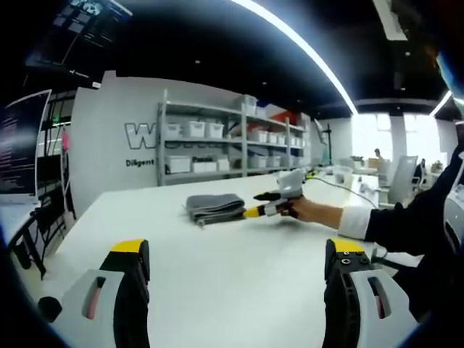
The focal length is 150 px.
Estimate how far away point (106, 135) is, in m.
1.845
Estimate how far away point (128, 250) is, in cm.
8.2
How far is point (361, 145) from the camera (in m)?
4.033
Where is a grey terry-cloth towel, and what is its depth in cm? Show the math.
Location: (206, 209)
Edges: (187, 210), (244, 207)
Apparent span = √((244 − 187)² + (210 − 207)²) = 57 px
Real span ≈ 17.8 cm
Depth = focal length × real span ÷ apparent span = 150 × 17.8 ÷ 57 = 46.8 cm
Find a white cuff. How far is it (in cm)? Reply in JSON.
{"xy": [355, 217], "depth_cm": 28.4}
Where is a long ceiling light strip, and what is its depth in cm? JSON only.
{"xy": [328, 70], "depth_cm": 198.8}
